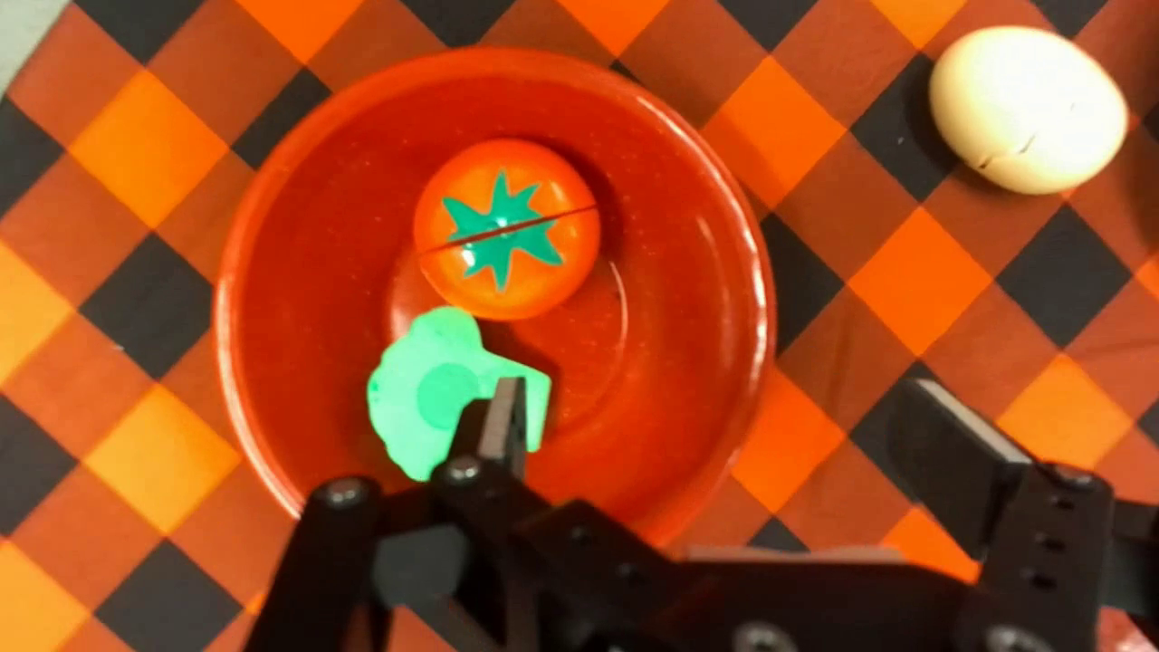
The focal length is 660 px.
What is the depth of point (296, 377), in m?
0.214
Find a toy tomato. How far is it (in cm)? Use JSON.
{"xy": [504, 214], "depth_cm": 20.1}
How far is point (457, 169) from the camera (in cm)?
20.3
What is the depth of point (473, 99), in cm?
20.1
